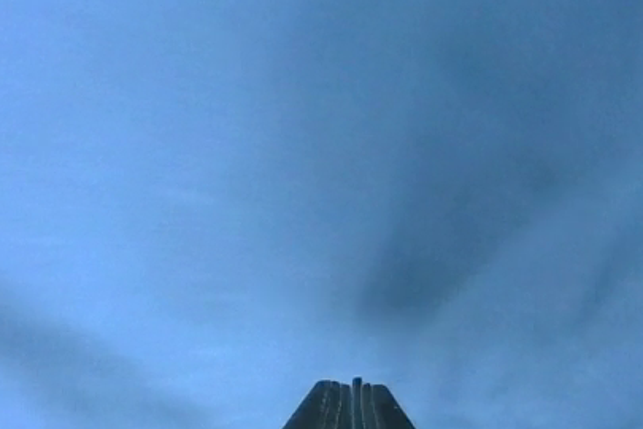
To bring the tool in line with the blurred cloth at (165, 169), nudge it left.
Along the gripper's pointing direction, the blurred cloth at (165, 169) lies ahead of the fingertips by 0.032m.
